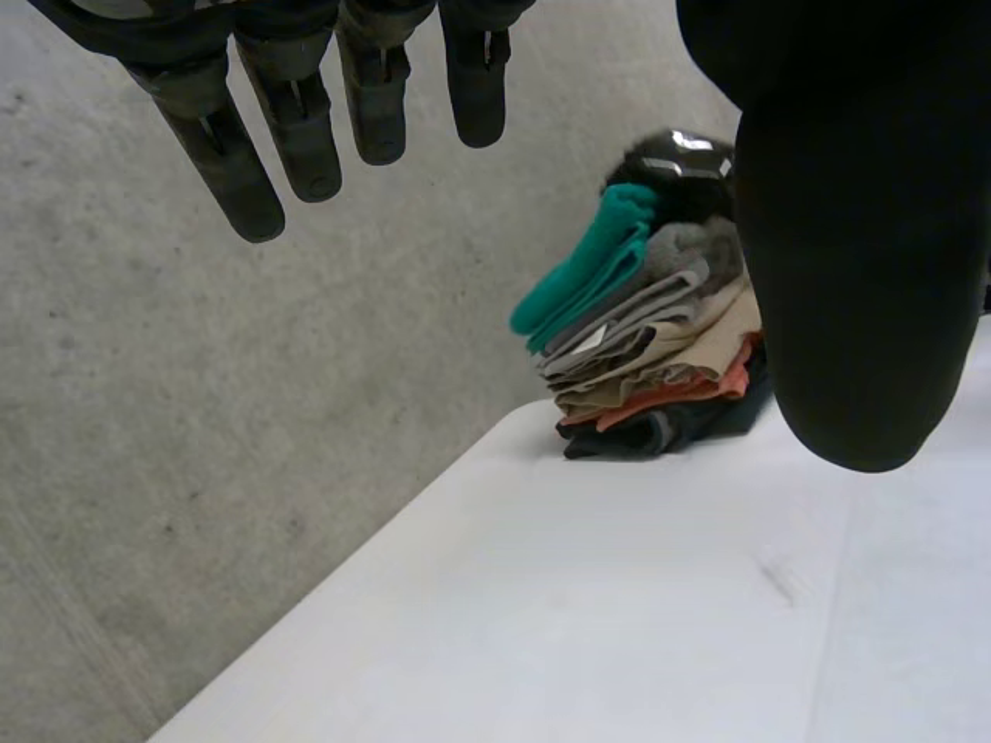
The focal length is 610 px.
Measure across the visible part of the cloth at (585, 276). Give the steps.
Real span: about 21.7 cm
Edges: (531, 347), (652, 190)
Apparent span = sqrt((652 - 531)^2 + (347 - 190)^2) = 198 px
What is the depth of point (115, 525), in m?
0.564
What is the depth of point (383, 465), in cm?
80.7
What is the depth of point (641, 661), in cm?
38.6
